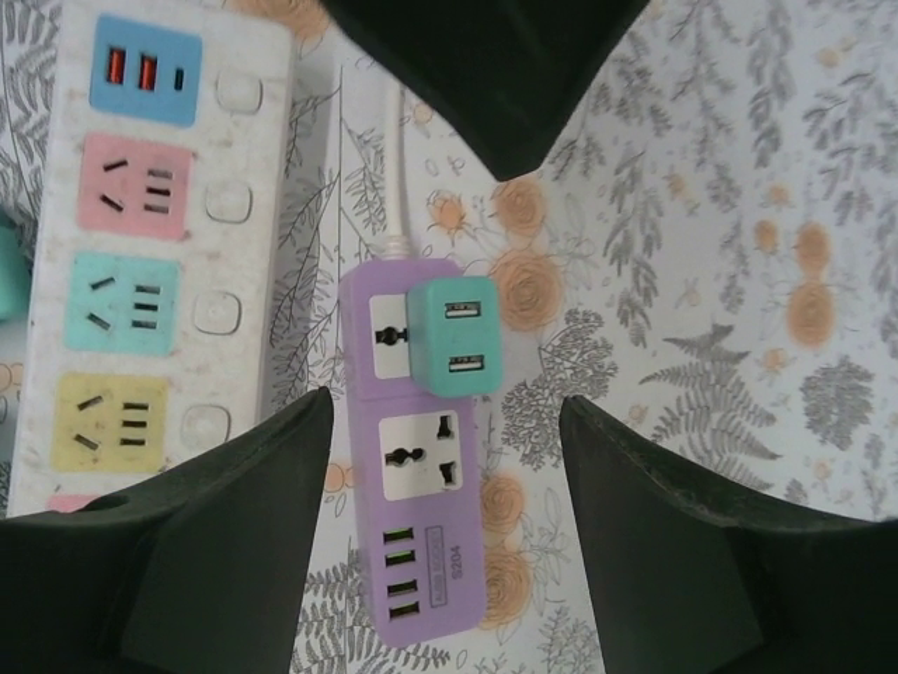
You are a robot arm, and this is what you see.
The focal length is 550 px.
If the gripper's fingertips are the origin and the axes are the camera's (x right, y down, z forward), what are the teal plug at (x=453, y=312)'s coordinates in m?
(0.002, -0.027, 0.035)
